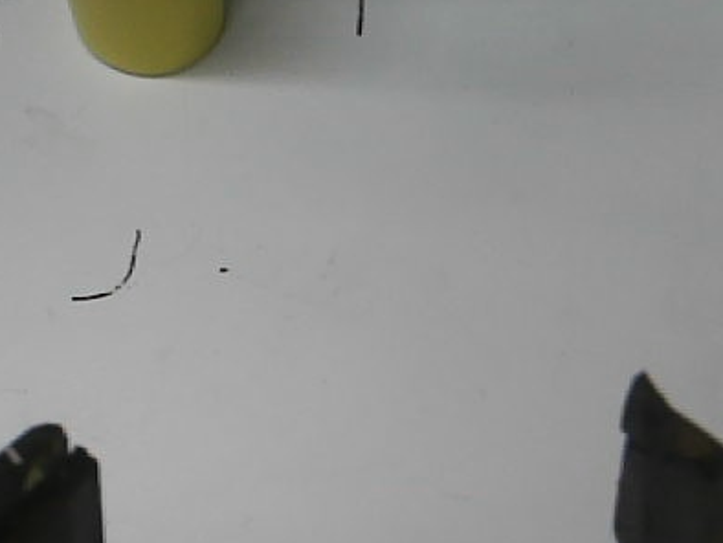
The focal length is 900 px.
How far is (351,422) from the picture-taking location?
32.6 centimetres

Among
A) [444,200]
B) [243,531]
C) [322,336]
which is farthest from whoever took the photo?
[444,200]

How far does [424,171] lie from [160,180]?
4.24 inches

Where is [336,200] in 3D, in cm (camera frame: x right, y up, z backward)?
(-1.0, 2.9, -36.3)

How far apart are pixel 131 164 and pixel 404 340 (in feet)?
0.428

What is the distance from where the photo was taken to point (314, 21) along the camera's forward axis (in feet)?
1.310

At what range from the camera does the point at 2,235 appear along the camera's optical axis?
34.2 cm

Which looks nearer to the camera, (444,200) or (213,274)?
(213,274)

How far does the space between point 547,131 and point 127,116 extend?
17.7 centimetres

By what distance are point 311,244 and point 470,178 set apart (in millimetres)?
73

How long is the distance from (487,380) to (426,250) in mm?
57

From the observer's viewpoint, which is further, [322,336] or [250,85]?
[250,85]

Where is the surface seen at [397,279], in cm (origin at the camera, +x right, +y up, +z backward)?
(1.4, -0.3, -35.1)

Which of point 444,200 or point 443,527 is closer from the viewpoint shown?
point 443,527

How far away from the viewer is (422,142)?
37.9 centimetres

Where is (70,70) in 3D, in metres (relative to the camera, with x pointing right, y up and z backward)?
(-0.122, 0.085, -0.375)

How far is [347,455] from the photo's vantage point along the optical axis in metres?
0.321

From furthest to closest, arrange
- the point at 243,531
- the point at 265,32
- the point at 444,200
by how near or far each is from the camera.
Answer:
the point at 265,32 > the point at 444,200 > the point at 243,531

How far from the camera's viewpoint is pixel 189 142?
36.7 centimetres

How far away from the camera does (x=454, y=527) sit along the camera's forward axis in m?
0.315

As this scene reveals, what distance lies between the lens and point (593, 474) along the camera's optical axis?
32.7 cm

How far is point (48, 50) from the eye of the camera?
1.240ft
